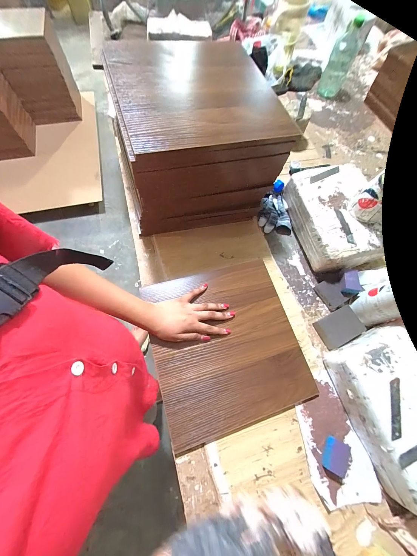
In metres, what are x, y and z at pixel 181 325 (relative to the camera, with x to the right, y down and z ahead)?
(-0.055, 0.096, 0.449)

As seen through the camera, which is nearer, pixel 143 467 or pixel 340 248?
pixel 340 248

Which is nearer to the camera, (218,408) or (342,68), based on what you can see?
(218,408)

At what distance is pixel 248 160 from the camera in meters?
0.447

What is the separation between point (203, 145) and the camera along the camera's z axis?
1.263ft

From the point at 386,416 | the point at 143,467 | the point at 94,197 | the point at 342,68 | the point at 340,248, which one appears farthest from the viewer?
the point at 94,197

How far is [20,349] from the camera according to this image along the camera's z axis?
0.166 m

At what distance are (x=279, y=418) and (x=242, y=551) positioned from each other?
0.687ft

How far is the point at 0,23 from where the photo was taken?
151.6 centimetres

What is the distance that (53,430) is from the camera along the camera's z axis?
16.6 centimetres

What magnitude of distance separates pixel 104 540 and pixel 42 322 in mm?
1513

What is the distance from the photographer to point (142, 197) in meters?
0.461

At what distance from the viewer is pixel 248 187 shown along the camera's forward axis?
51.7cm

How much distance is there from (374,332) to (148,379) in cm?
49.1

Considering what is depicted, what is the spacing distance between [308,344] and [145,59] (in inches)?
28.81

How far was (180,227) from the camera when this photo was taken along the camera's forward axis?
1.914 feet

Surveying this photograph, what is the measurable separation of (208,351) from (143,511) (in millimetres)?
1228

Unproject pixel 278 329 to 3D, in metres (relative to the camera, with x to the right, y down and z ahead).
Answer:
(0.164, 0.122, 0.516)

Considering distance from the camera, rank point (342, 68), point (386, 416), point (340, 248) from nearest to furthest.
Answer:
point (386, 416), point (340, 248), point (342, 68)

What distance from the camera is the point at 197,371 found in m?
0.461

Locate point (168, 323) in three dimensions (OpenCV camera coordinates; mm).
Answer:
(-81, 92, 448)

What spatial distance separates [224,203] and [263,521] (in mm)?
584

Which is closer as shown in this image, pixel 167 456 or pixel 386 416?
pixel 386 416
